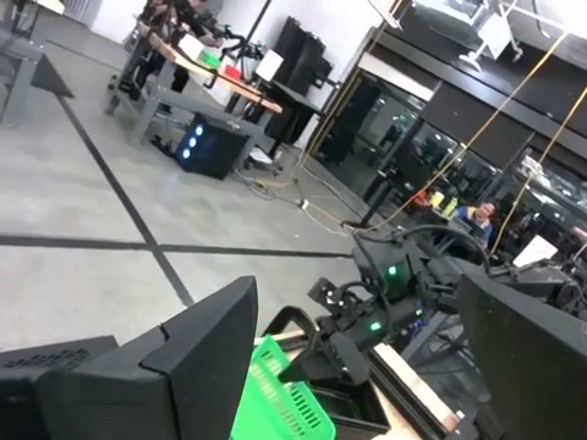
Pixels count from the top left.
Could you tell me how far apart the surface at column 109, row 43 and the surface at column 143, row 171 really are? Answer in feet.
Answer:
10.8
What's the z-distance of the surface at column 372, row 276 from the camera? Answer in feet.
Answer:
1.6
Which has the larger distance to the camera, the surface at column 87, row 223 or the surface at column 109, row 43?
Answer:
surface at column 109, row 43
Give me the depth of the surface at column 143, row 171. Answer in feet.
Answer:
10.3
